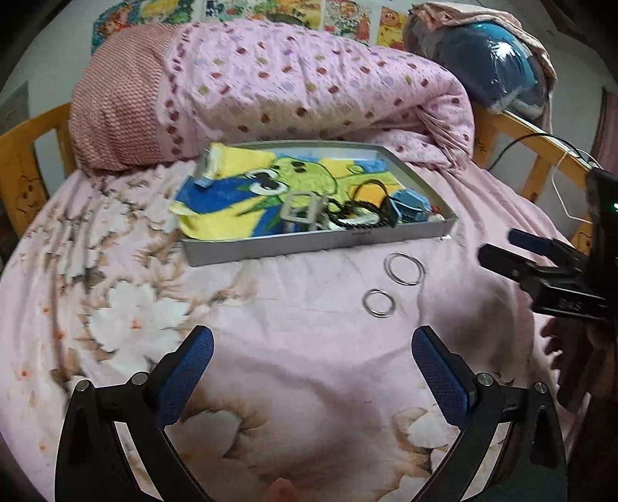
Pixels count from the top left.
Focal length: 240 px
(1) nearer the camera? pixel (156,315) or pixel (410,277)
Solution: Pixel (156,315).
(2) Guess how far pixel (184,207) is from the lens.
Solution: 23.0 centimeters.
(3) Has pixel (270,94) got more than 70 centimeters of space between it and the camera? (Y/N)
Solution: N.
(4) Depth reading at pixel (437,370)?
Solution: 7.7 centimeters.
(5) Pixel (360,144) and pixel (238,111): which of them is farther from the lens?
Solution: Pixel (360,144).
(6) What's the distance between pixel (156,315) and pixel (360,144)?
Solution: 44.4 centimeters.
